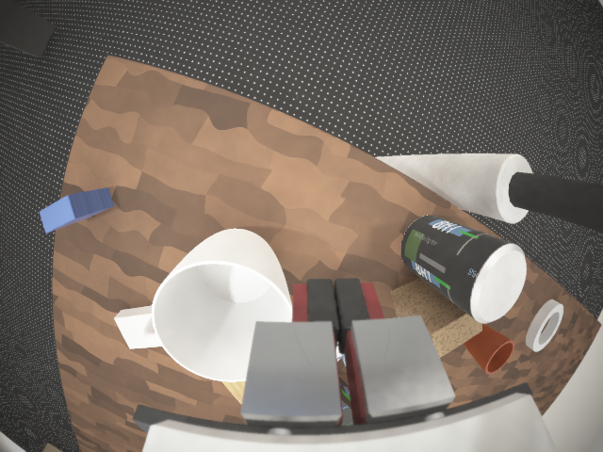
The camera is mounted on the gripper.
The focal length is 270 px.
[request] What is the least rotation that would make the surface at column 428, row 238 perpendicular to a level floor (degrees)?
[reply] About 0 degrees.
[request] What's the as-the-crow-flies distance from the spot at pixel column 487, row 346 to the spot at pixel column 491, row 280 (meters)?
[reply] About 0.177 metres.
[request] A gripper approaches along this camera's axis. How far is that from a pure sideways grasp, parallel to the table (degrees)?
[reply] About 75 degrees.
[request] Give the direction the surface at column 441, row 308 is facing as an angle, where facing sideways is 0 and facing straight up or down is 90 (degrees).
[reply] About 0 degrees.
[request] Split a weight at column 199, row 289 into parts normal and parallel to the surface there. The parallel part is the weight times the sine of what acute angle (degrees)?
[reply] About 83 degrees.
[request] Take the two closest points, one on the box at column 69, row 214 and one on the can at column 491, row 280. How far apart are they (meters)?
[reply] About 0.297 metres.
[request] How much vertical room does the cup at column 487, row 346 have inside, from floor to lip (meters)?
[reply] About 0.077 metres.
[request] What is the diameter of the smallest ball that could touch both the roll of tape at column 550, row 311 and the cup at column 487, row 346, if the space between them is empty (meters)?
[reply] About 0.187 metres.
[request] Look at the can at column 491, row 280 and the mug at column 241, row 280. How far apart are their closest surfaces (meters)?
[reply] About 0.122 metres.
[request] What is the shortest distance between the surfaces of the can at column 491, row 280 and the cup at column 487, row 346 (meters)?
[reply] About 0.114 metres.
